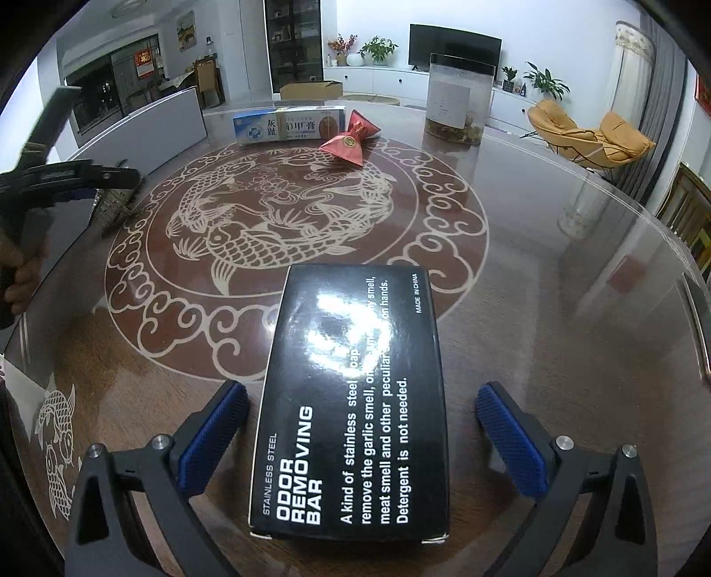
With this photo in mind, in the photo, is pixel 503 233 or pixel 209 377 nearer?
pixel 209 377

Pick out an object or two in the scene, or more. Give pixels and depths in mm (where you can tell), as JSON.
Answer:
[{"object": "black box", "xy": [356, 395], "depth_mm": 81}, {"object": "round wooden table", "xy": [555, 310], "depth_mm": 140}, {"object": "clear jar", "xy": [459, 100]}, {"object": "pouch", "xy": [351, 140], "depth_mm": 231}]

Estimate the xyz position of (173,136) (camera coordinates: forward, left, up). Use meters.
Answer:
(0.289, 0.289, 0.261)

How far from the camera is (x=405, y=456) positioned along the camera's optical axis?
0.07m

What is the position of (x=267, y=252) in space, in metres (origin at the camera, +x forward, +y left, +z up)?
(0.168, 0.060, 0.034)

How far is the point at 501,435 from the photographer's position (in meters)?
0.08

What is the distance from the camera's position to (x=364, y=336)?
0.306 feet

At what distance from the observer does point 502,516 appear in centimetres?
7.7

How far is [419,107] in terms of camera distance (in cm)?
210.0

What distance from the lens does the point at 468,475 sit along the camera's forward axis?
0.09 meters

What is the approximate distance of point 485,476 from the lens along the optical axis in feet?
0.30

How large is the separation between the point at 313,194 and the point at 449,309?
143 millimetres

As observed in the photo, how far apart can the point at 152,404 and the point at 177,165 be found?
13.53 inches

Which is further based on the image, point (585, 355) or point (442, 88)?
point (442, 88)

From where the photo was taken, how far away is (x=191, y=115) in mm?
297

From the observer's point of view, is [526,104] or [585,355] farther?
[526,104]

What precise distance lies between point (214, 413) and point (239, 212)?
17.0 centimetres

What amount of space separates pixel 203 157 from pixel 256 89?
4.82 metres
